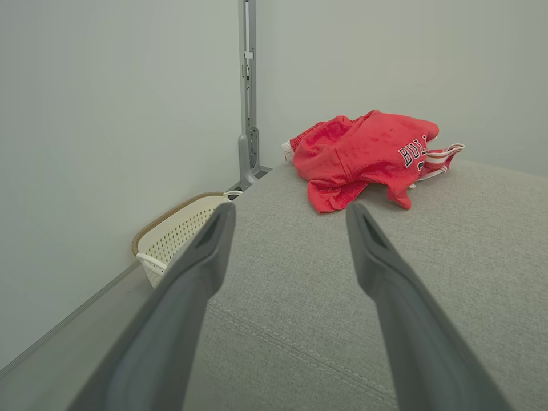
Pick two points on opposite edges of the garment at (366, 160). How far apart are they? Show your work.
True size ≈ 23.4 cm
Opposite edges: (294, 164), (453, 156)
Apparent size = √((453 - 294)² + (164 - 156)²) = 159 px
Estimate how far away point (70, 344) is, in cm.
51.8
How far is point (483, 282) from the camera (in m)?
0.26
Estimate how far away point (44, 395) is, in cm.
45.0
